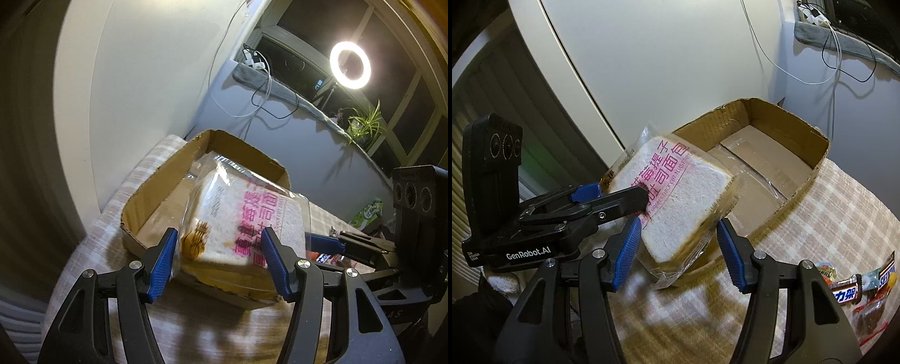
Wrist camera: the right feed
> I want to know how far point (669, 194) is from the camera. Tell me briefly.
12.0 centimetres or so.
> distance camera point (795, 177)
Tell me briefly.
I'd say 20.3 centimetres.
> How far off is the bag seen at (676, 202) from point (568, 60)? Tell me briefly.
That's roughly 22.3 centimetres.
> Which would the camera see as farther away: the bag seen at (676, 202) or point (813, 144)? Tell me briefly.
The farther one is point (813, 144).
